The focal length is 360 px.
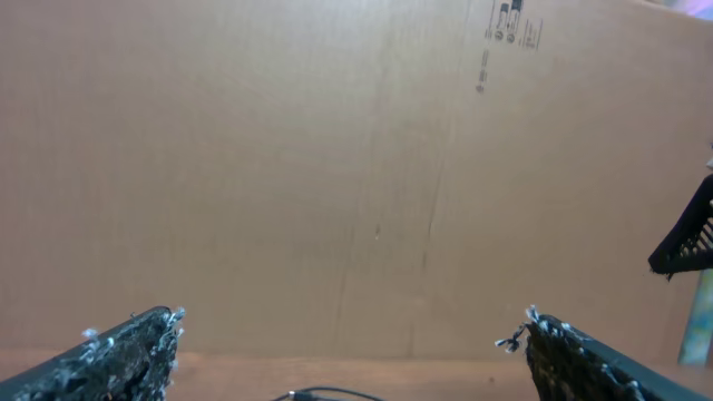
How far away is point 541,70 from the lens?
68.7cm

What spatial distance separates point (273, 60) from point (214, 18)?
107 mm

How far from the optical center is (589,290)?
0.767 metres

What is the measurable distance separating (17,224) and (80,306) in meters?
0.150

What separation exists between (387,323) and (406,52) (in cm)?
48.7

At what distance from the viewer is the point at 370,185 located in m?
0.639

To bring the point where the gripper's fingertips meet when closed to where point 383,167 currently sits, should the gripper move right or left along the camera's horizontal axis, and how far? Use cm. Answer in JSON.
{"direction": "right", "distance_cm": 4.7}

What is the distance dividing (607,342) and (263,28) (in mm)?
942

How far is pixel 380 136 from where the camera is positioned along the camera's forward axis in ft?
2.080

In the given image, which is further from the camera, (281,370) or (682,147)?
(682,147)

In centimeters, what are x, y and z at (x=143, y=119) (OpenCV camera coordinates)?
(-32.8, -12.4, 54.9)

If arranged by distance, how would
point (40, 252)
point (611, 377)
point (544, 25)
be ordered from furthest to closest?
point (544, 25), point (40, 252), point (611, 377)

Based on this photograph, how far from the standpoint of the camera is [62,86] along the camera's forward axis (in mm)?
521

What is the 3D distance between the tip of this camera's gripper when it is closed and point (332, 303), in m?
0.567

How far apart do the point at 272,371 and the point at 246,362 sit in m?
0.048

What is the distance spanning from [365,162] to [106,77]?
0.417 meters

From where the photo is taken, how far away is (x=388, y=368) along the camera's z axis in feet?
2.076

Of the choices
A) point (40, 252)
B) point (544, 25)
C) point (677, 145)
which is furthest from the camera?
point (677, 145)

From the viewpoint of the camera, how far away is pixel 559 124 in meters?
0.707

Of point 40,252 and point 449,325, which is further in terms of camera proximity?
point 449,325

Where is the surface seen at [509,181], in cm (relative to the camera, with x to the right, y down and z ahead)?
(29.4, -3.9, 69.8)

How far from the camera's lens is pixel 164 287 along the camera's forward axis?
576mm

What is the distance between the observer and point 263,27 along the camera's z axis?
0.574 metres

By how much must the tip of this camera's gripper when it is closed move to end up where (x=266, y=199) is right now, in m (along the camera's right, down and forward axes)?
(-0.150, -0.036, 0.506)

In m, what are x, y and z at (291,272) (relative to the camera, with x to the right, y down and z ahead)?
(-0.114, 0.122, 0.620)

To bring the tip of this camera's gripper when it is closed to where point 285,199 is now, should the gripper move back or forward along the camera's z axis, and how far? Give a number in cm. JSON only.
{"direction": "forward", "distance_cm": 51.3}

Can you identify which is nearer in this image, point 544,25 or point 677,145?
point 544,25
